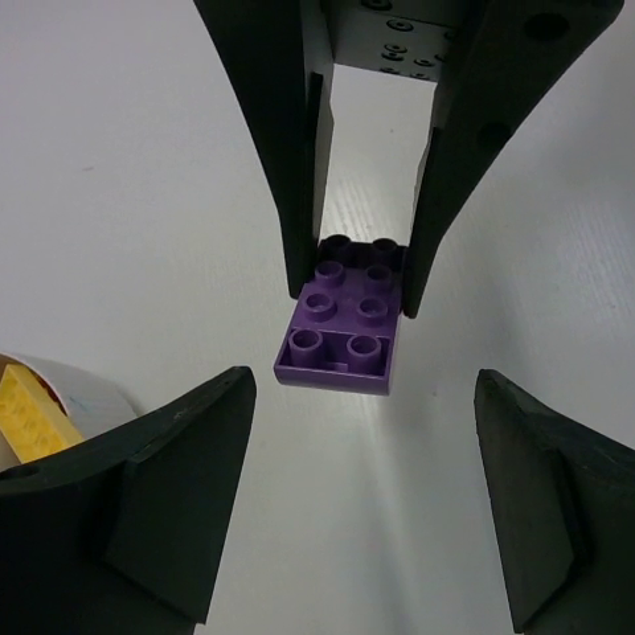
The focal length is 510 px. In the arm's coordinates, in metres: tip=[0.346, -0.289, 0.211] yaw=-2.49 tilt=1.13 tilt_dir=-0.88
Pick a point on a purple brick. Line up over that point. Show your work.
Purple brick: at (339, 343)
Where the gripper would land: (356, 373)
Offset right in the picture ≈ -0.005 m
Offset up in the picture ≈ 0.009 m
Picture right, in the arm's axes = (cos(yaw), sin(yaw)) = (cos(-2.49), sin(-2.49)) = (-0.795, -0.606)
Picture up, in the arm's axes = (-sin(yaw), cos(yaw)) = (0.606, -0.795)
Move = offset right × picture right + offset up × picture up = -0.005 × (-0.795, -0.606) + 0.009 × (0.606, -0.795) = (0.009, -0.004) m
New position = tip + move = (0.346, -0.289) + (0.009, -0.004) = (0.355, -0.293) m
Length of the move = √(0.009² + (-0.004)²) = 0.010 m
Already lined up (within 0.02 m)? 0.010 < 0.02, so yes
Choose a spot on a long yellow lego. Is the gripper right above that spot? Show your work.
Long yellow lego: at (36, 426)
Where the gripper would land: (356, 373)
Offset right in the picture ≈ -0.180 m
Offset up in the picture ≈ -0.011 m
Picture right, in the arm's axes = (cos(yaw), sin(yaw)) = (cos(-2.49), sin(-2.49)) = (-0.795, -0.606)
Picture up, in the arm's axes = (-sin(yaw), cos(yaw)) = (0.606, -0.795)
Move = offset right × picture right + offset up × picture up = -0.180 × (-0.795, -0.606) + (-0.011) × (0.606, -0.795) = (0.136, 0.118) m
New position = tip + move = (0.346, -0.289) + (0.136, 0.118) = (0.482, -0.171) m
Length of the move = √(0.136² + 0.118²) = 0.180 m
Lined up (within 0.02 m)? 0.180 ≥ 0.02, so no
